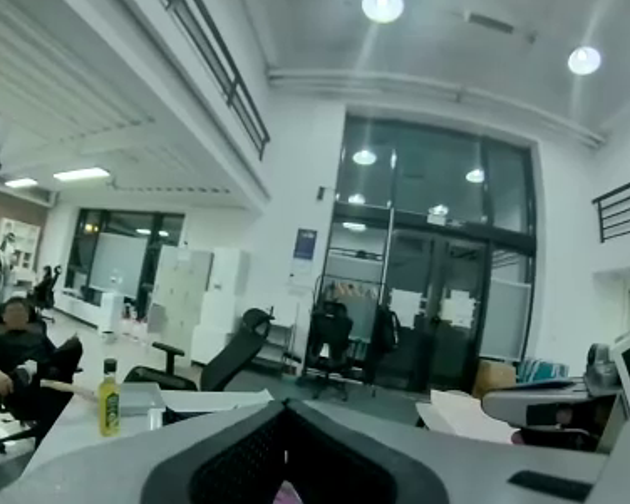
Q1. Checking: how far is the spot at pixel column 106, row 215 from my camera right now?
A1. 4.33 meters.

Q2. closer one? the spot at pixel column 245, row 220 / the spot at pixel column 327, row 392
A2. The spot at pixel column 327, row 392.

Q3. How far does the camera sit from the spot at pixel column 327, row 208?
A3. 3.83 meters.

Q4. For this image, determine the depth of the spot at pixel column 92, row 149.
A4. 2.18 meters.

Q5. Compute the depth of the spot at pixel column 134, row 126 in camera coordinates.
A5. 2.13 meters.

